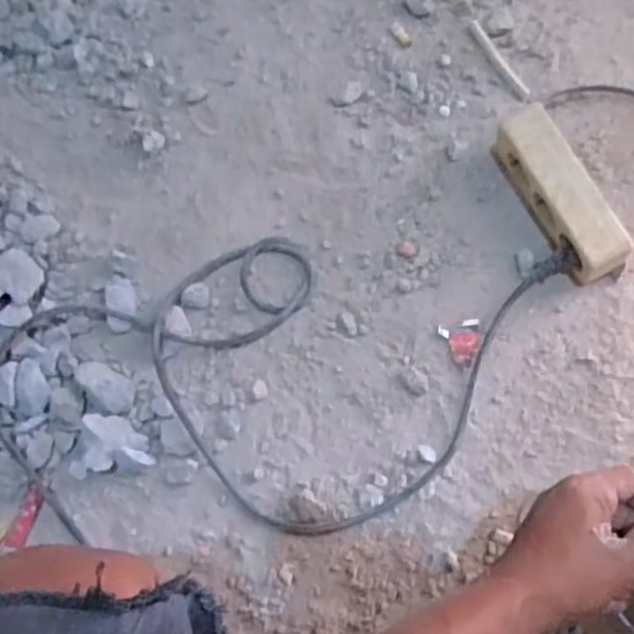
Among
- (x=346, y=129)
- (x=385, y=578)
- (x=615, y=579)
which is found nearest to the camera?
(x=615, y=579)

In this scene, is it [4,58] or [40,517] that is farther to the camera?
[4,58]

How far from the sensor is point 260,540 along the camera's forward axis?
0.60 meters

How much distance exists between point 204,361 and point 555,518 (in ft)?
1.17

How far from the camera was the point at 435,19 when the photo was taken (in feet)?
2.54

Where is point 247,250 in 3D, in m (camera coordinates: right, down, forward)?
(-0.063, -0.060, 0.694)

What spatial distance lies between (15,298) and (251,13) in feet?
1.24

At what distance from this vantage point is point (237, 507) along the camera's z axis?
61.3 cm

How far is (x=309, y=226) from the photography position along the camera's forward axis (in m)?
0.70

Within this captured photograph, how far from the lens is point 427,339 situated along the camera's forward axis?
654 millimetres

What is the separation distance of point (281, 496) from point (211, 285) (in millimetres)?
200

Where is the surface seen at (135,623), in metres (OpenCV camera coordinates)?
(-0.071, 0.121, 0.286)

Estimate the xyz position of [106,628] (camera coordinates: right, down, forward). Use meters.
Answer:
(-0.081, 0.119, 0.279)

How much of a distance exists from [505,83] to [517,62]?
0.03m

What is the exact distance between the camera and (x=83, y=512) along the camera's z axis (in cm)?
61.7

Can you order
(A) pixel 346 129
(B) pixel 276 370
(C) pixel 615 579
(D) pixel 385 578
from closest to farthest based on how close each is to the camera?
1. (C) pixel 615 579
2. (D) pixel 385 578
3. (B) pixel 276 370
4. (A) pixel 346 129

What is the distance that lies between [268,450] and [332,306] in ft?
0.47

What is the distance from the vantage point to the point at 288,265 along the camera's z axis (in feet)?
2.25

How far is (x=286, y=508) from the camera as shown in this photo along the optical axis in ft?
2.00

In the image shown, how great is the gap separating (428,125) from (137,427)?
15.44 inches

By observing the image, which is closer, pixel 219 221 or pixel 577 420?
pixel 577 420

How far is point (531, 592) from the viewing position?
1.198ft

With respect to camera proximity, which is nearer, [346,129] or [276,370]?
[276,370]
